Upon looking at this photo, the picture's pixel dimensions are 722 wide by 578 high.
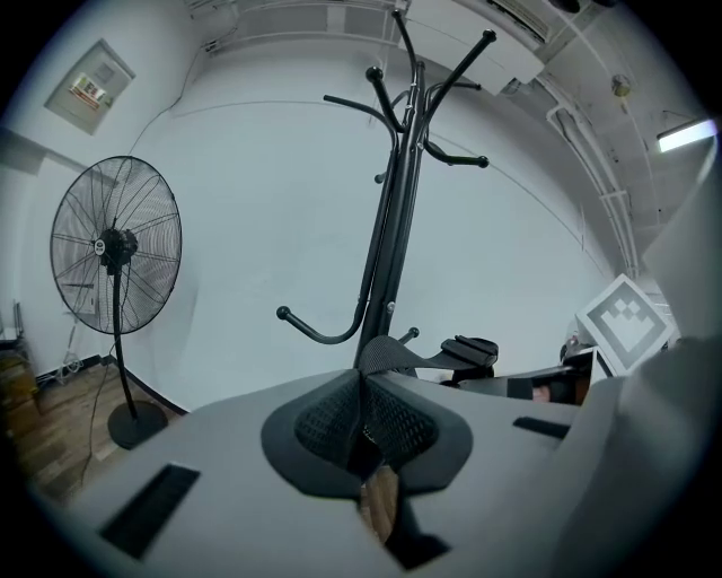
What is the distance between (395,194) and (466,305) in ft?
3.034

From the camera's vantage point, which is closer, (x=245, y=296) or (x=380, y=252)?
(x=380, y=252)

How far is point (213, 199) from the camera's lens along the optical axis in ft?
2.259

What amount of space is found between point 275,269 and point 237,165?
0.654 metres

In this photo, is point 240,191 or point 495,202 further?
point 495,202

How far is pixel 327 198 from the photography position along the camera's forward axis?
779 mm

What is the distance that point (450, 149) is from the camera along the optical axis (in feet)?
2.906

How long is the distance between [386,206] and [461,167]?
114.0 centimetres

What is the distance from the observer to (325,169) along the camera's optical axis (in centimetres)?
77.1

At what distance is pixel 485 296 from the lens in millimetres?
944

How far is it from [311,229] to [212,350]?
32.54 inches

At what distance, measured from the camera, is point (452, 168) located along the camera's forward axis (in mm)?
889

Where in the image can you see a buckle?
[469,352]

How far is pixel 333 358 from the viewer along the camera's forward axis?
810 millimetres

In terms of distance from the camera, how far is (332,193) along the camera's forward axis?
2.566ft

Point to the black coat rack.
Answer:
(396, 203)

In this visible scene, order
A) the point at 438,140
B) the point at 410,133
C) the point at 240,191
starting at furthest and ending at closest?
the point at 438,140 > the point at 240,191 > the point at 410,133

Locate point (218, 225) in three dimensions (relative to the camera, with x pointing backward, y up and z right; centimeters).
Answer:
(-70.1, 32.6, -73.5)

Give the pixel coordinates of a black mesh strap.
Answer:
(389, 359)

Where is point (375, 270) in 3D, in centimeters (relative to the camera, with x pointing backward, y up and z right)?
(-23.2, 2.5, 1.9)

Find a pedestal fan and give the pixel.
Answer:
(113, 243)
